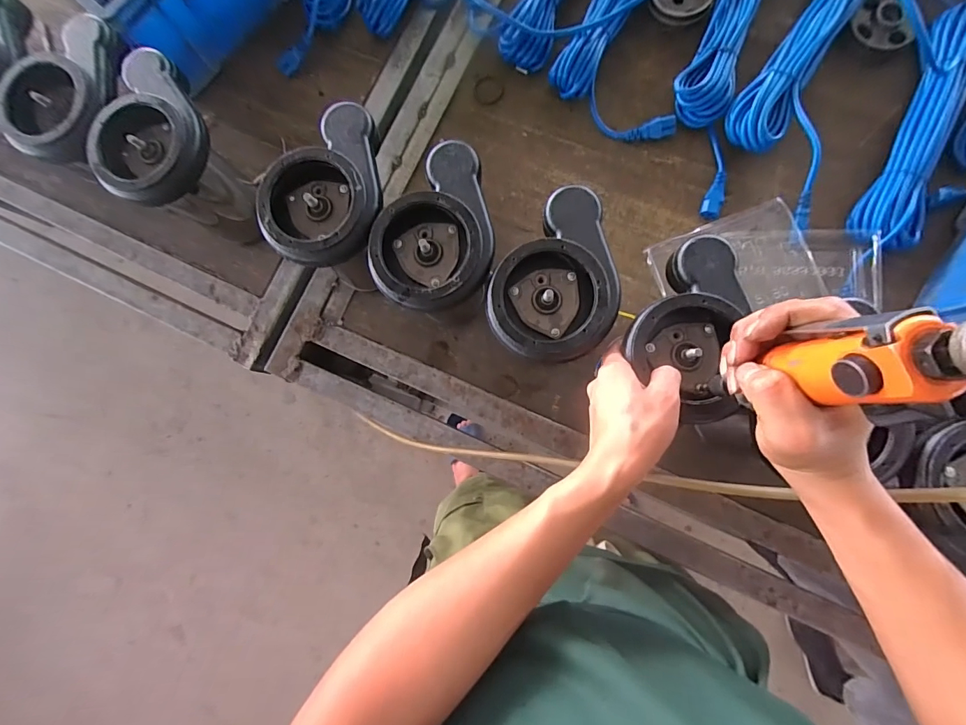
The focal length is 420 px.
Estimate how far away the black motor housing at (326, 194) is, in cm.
44.1
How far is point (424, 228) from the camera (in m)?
0.41
